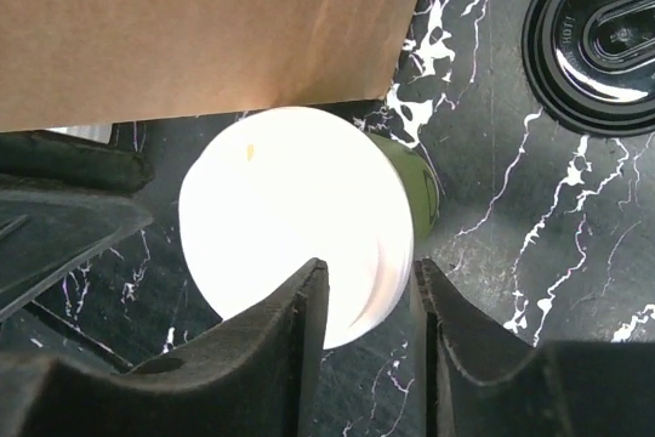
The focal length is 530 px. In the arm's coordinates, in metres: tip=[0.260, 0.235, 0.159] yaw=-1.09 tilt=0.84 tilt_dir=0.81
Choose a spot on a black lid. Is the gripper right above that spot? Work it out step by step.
Black lid: at (628, 24)
Where the gripper would land: (391, 255)
Offset right in the picture ≈ 0.077 m
Offset up in the picture ≈ 0.089 m
Picture right, in the arm's axes = (cos(yaw), sin(yaw)) = (cos(-1.09), sin(-1.09)) = (0.462, -0.887)
Picture up, in the arm's axes = (-sin(yaw), cos(yaw)) = (0.887, 0.462)
Move = offset right * picture right + offset up * picture up = 0.077 * (0.462, -0.887) + 0.089 * (0.887, 0.462) = (0.115, -0.027) m
Target = tip + move = (0.260, 0.235) + (0.115, -0.027) = (0.375, 0.208) m
Distance to move = sqrt(0.115^2 + (-0.027)^2) = 0.118 m
Lined up (within 0.02 m)? 0.118 >= 0.02, so no
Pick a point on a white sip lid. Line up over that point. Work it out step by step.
White sip lid: at (294, 194)
Where the gripper would land: (391, 255)
Offset right in the picture ≈ -0.032 m
Offset up in the picture ≈ 0.019 m
Picture right, in the arm's axes = (cos(yaw), sin(yaw)) = (cos(-1.09), sin(-1.09)) = (0.462, -0.887)
Picture up, in the arm's axes = (-sin(yaw), cos(yaw)) = (0.887, 0.462)
Move = offset right * picture right + offset up * picture up = -0.032 * (0.462, -0.887) + 0.019 * (0.887, 0.462) = (0.002, 0.037) m
Target = tip + move = (0.260, 0.235) + (0.002, 0.037) = (0.262, 0.272) m
Distance to move = sqrt(0.002^2 + 0.037^2) = 0.037 m
Lined up before the move (within 0.02 m)? 0.037 >= 0.02, so no
